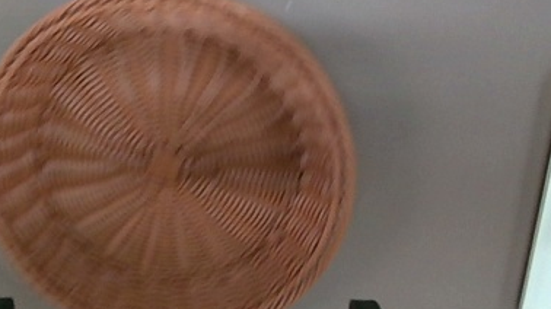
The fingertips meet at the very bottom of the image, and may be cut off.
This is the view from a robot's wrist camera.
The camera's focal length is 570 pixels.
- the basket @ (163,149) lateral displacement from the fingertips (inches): left: 1.6
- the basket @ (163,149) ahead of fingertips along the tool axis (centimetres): 31.1
